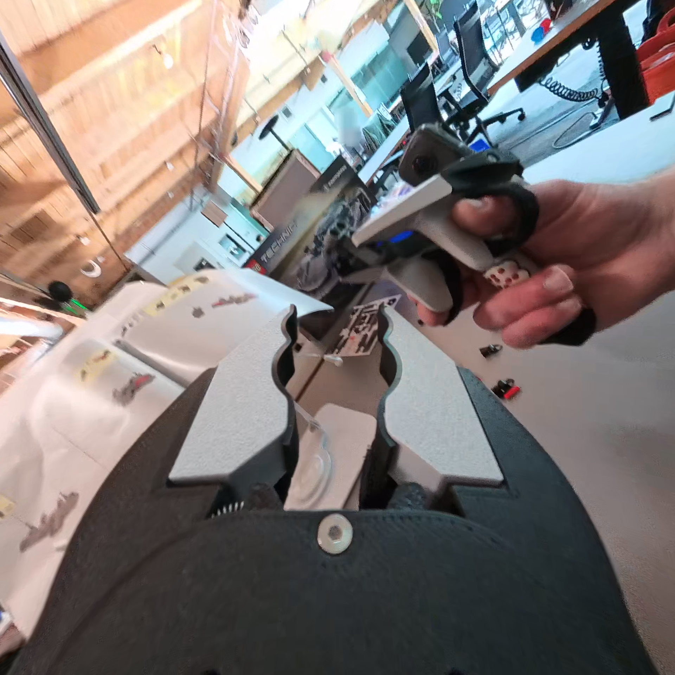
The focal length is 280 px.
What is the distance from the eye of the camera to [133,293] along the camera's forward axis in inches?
18.48

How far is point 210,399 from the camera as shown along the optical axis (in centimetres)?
8.1

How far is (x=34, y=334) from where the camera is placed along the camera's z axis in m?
4.339

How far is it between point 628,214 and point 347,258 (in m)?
0.161

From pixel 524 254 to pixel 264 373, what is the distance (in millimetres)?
187

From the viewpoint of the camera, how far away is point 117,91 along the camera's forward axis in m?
3.577

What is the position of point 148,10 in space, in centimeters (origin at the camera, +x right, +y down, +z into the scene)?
(-195.7, -339.0, 293.8)

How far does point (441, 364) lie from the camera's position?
3.70 inches

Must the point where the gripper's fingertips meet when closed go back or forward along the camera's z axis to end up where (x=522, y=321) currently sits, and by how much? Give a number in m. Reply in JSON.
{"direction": "forward", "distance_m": 0.027}

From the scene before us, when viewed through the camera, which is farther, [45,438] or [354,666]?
[45,438]

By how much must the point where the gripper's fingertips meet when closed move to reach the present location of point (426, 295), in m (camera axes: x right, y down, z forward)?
(0.057, -0.011, 0.029)

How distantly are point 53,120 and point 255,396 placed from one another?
4986 millimetres

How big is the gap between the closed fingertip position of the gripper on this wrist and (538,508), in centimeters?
11.5

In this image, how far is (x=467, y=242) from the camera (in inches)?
6.04

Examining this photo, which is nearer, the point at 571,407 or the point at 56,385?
the point at 571,407

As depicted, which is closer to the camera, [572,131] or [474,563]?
[474,563]

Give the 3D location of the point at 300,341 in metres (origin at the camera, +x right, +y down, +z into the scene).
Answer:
(-0.141, 0.014, 1.089)

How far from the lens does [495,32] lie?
394.4 centimetres

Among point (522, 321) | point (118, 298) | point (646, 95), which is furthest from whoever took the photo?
point (646, 95)

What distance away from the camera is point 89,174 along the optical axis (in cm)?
424.0

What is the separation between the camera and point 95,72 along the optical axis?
108.91 inches

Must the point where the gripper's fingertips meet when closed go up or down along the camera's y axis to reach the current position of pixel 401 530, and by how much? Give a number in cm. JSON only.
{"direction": "down", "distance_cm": 4.9}

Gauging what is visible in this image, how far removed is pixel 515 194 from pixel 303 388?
54.2 cm

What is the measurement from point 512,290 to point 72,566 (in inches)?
8.44

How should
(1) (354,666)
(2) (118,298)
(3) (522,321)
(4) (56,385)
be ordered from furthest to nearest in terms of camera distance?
(2) (118,298)
(4) (56,385)
(3) (522,321)
(1) (354,666)

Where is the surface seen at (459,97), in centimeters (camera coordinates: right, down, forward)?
(126.2, -248.2, 293.4)

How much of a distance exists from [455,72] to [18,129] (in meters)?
4.483
